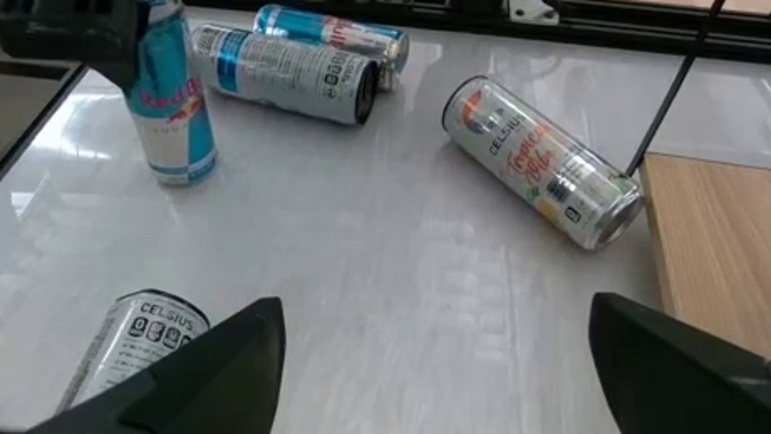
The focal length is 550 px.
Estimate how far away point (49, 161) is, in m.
0.43
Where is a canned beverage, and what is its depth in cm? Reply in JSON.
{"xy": [165, 96], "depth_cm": 35.5}
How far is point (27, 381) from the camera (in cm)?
31.5
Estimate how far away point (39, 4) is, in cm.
24.1
